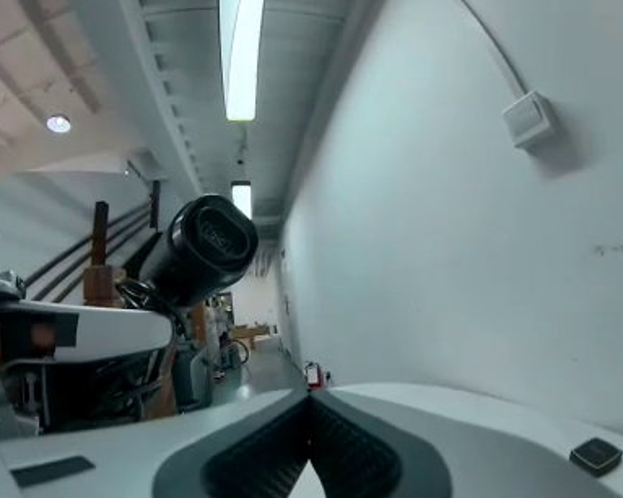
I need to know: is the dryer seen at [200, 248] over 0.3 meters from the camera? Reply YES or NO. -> NO
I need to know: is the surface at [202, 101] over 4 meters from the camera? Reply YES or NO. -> NO
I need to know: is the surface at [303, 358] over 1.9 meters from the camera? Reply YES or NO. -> YES
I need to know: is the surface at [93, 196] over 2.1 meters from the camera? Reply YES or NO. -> YES
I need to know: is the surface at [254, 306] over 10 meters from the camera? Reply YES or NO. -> NO
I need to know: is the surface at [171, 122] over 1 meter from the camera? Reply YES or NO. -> YES
